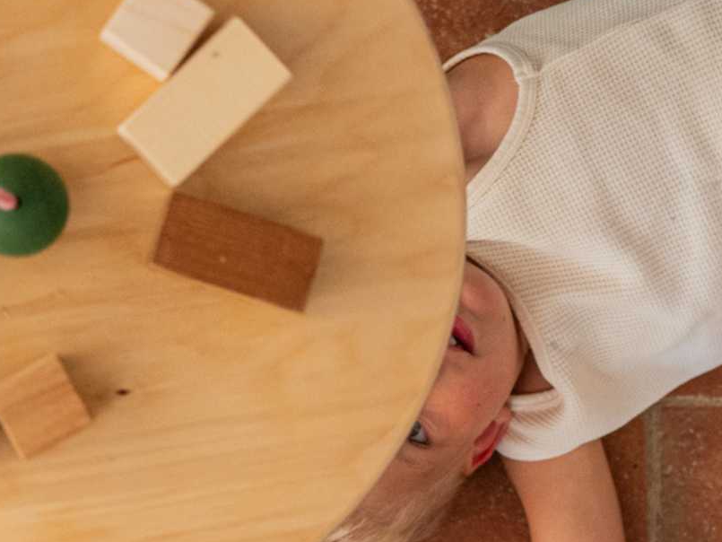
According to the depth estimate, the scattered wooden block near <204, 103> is 102 centimeters from the camera.
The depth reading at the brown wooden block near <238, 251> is 103 centimeters.
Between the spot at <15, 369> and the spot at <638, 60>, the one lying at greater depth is the spot at <638, 60>.
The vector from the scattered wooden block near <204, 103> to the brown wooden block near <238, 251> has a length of 7 centimeters.
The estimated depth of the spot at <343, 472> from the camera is 104 centimeters.
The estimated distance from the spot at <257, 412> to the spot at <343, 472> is 5 centimeters.
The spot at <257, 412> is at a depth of 105 centimeters.
